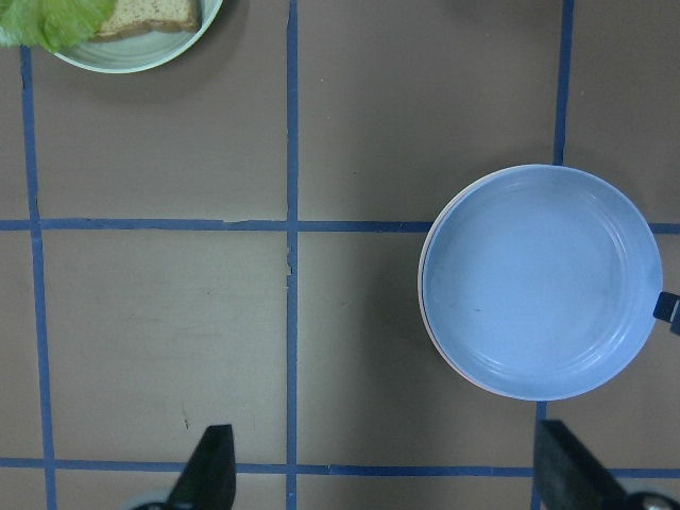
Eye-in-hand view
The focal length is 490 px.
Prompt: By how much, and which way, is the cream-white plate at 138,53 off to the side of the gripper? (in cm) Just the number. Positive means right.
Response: -19.5

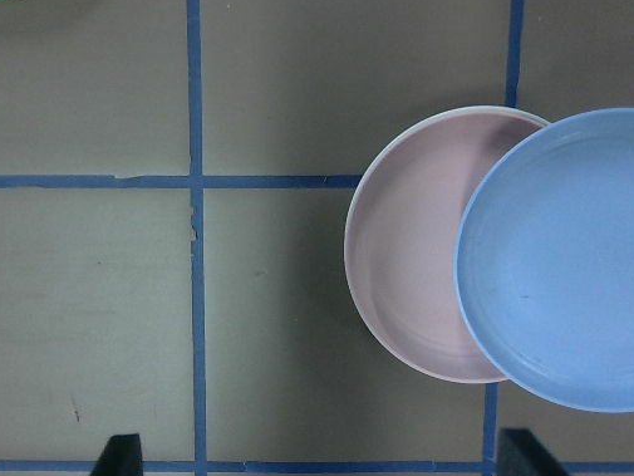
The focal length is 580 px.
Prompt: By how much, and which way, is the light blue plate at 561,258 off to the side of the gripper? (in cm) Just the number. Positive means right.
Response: +20.3

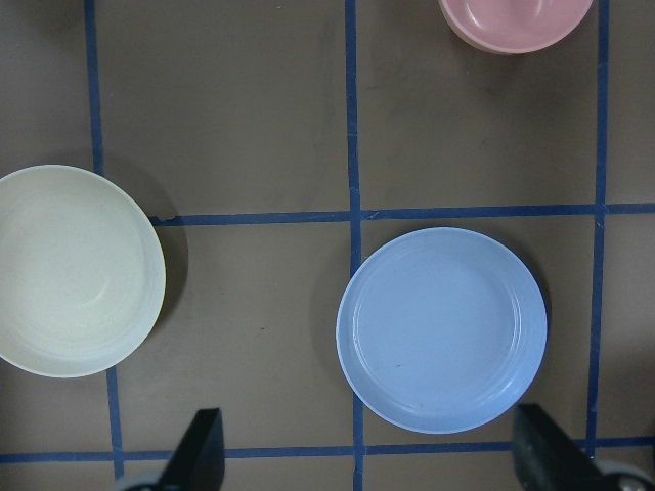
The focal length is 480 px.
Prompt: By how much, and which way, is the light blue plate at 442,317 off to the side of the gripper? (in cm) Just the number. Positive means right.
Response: +9.9

